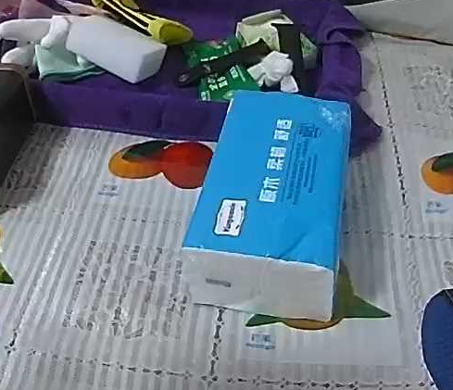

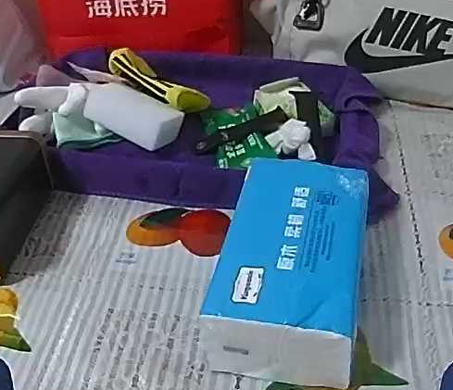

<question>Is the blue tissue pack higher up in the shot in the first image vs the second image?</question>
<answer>Yes.</answer>
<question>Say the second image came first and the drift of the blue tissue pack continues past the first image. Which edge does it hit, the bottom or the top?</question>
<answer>The top.</answer>
